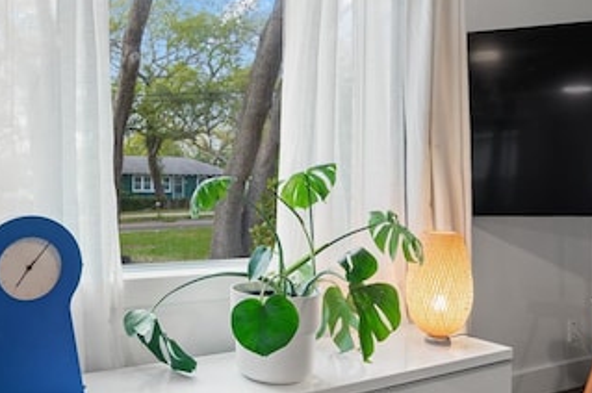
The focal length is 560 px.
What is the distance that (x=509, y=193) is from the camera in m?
2.77

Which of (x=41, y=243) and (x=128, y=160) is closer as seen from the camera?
(x=41, y=243)

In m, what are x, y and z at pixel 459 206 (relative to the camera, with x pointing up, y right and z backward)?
(-0.04, 0.68, -2.58)

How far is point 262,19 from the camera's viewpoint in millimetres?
2418

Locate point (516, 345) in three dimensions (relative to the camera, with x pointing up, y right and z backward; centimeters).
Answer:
(-78, 111, -316)

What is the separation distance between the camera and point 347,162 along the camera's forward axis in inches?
91.7

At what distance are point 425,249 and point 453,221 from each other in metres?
0.35

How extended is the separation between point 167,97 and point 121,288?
2.65 ft

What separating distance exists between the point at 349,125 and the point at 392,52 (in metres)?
0.40

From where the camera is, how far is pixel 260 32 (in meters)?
2.42

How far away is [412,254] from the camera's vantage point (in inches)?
81.3

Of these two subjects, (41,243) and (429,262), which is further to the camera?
(429,262)

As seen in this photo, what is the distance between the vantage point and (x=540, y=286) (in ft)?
10.7

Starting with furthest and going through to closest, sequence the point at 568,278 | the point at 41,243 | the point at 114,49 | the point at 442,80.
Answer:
the point at 568,278 → the point at 442,80 → the point at 114,49 → the point at 41,243

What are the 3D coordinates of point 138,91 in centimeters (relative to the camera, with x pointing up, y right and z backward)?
(40, -61, -208)

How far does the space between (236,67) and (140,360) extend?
126 centimetres

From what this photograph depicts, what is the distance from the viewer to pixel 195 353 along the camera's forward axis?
2030 mm

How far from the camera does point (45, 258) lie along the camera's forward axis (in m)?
1.39

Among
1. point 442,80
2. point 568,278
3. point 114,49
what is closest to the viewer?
point 114,49

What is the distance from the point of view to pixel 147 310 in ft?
6.04

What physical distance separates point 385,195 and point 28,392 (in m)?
1.58

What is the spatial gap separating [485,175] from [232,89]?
1255 mm

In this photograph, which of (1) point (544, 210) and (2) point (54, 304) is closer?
(2) point (54, 304)
